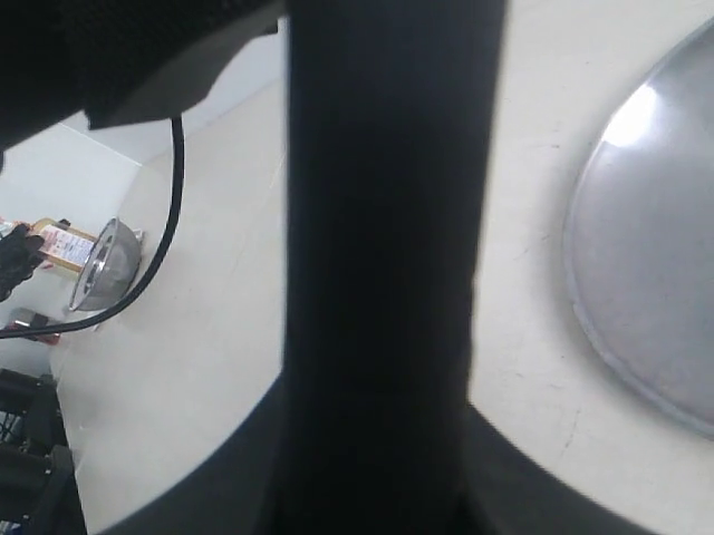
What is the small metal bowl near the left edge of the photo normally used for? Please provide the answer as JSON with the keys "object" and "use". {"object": "metal bowl", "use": "holding or mixing food"}
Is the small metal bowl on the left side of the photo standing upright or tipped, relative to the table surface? Standing upright
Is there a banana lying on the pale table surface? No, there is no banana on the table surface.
I'd like the distance from the camera to the metal bowl at (102, 262). Use cm. Leave out the unit. 102.4
I want the one farther from the camera, point (476, 388) or point (546, 430). point (476, 388)
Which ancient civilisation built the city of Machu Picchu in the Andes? Machu Picchu was built by the Inca civilisation.
What's the depth to point (179, 230), in cm? Leave out the unit. 94.6
What is the depth value of point (498, 182), in cm? Leave out the unit. 35.0
